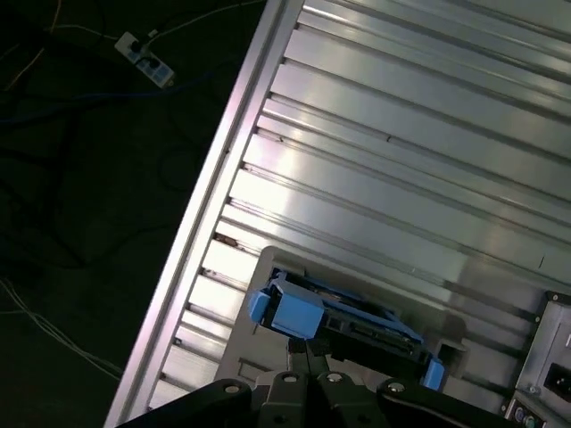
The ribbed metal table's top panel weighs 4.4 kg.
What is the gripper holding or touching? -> It seems to be at or touching the black part with blue ends, but a firm grip isn't clear.
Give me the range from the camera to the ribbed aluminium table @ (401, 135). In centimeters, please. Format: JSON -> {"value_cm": 36.4}
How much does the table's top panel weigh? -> The table's top panel weighs 4.4 kg.
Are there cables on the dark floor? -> Yes, there are.
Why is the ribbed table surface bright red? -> It isn't red; it's silver.
